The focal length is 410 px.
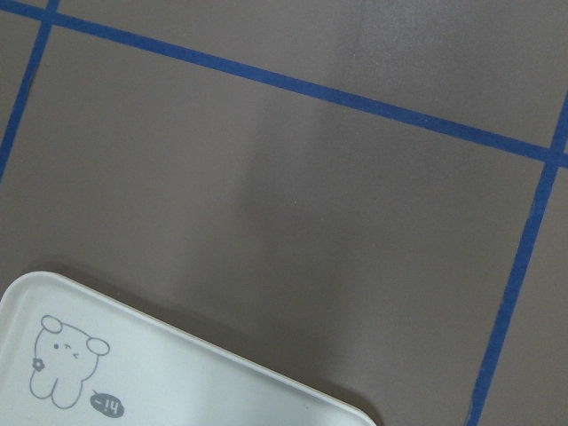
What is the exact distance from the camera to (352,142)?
304 millimetres

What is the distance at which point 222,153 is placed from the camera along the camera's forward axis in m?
0.313

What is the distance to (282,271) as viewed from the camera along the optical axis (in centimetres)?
30.7

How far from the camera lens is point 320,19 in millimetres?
308

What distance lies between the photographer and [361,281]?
0.301 metres

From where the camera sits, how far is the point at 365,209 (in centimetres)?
30.2

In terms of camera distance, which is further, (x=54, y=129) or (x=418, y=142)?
(x=54, y=129)

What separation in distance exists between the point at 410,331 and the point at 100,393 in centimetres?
24.0

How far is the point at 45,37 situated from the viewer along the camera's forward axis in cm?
33.0

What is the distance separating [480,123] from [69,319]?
343mm

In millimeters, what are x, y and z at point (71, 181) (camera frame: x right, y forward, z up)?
(-169, 325, 24)

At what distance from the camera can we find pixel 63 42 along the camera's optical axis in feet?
1.077

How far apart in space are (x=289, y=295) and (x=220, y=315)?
5.5 centimetres

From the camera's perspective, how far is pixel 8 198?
0.330m

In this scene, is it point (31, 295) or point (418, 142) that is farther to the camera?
point (31, 295)

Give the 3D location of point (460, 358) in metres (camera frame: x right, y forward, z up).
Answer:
(0.126, 0.293, -0.105)

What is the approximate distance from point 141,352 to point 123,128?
17.5 centimetres

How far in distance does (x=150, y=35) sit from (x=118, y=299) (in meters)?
0.209

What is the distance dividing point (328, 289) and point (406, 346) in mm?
69

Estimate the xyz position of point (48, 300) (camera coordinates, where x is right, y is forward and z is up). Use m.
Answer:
(-0.185, 0.321, -0.070)

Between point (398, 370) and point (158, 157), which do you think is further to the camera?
point (158, 157)
